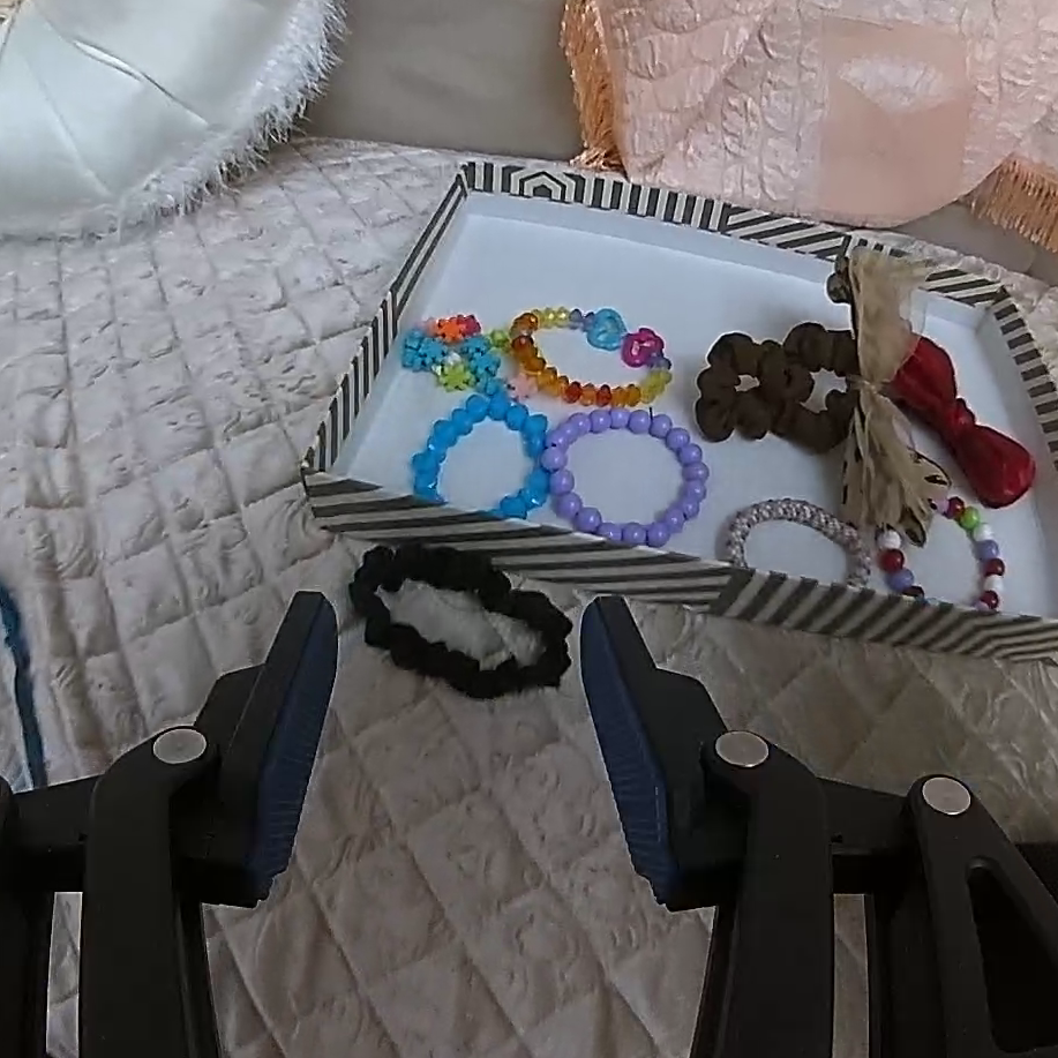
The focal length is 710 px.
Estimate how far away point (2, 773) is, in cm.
19.1
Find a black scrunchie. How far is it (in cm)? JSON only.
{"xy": [383, 569], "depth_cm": 24.2}
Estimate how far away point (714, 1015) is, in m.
0.043
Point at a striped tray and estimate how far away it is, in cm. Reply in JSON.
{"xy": [358, 507], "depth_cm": 24.2}
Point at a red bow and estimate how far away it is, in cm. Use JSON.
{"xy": [998, 470], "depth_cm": 25.8}
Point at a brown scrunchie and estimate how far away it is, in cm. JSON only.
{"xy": [755, 392], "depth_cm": 28.1}
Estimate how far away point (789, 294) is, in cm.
35.5
